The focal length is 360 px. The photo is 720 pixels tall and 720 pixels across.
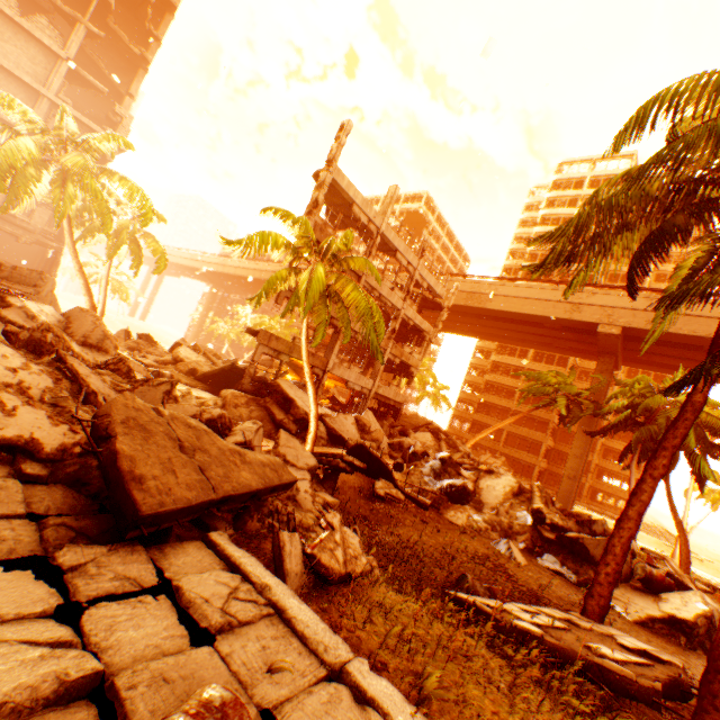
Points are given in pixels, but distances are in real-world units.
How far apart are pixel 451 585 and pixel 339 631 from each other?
17.3 ft

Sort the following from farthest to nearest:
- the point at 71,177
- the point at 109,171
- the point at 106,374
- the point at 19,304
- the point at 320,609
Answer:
the point at 109,171 → the point at 71,177 → the point at 19,304 → the point at 106,374 → the point at 320,609

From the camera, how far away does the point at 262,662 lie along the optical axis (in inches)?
122

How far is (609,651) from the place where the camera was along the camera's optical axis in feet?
19.7

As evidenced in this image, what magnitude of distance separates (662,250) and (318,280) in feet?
28.0

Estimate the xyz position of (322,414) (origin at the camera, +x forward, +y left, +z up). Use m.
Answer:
(17.25, 1.81, -2.61)

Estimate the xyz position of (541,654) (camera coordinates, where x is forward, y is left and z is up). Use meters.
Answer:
(5.59, -2.82, -4.57)

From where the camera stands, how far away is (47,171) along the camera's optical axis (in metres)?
16.2

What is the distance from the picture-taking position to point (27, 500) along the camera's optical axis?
4340 mm

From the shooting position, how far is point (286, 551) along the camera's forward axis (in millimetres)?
4770

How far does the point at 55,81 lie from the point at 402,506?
37.2 meters

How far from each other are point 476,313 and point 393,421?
64.2 feet

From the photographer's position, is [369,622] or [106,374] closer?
[369,622]

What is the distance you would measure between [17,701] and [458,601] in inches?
272

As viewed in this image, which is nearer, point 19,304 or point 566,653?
point 566,653

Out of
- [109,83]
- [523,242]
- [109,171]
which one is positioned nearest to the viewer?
[109,171]

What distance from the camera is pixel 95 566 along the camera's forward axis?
3465 mm

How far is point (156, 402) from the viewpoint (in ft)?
25.5

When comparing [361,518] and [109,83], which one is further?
[109,83]

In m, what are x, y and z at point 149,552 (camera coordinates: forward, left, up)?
(4.05, 2.38, -2.17)

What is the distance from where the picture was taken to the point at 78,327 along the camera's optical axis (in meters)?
11.3

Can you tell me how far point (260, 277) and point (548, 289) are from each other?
45.6 metres

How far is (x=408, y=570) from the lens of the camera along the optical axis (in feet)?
27.5
